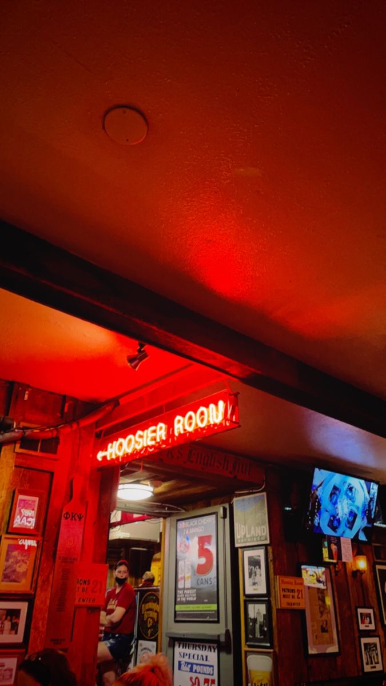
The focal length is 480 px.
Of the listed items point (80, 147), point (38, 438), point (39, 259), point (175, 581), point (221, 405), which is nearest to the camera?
point (80, 147)

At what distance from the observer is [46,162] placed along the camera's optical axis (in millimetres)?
1988

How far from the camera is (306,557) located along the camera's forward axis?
6254mm

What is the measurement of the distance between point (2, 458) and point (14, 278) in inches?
77.0

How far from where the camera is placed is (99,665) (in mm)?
5699

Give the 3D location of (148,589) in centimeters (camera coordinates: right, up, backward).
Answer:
(-78, -437, -852)

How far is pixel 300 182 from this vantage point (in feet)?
6.82

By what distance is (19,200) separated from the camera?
86.0 inches

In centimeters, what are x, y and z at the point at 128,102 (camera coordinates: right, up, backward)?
(-23, 87, -174)

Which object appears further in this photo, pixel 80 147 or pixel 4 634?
pixel 4 634

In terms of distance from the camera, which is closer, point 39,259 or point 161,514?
point 39,259

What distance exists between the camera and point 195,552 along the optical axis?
6836mm

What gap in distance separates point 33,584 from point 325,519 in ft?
13.1

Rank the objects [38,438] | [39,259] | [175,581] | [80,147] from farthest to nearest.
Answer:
[175,581] → [38,438] → [39,259] → [80,147]

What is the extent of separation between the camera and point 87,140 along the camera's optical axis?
6.22 feet

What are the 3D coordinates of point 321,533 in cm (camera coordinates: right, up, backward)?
(164, -243, -616)

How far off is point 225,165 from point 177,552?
21.0 feet

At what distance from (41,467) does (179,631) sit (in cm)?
422

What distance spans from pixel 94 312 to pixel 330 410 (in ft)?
6.88

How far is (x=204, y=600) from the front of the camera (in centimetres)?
645

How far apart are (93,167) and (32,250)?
1.82ft

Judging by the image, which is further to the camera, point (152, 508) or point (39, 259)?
point (152, 508)

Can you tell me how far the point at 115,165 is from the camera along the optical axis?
200 cm
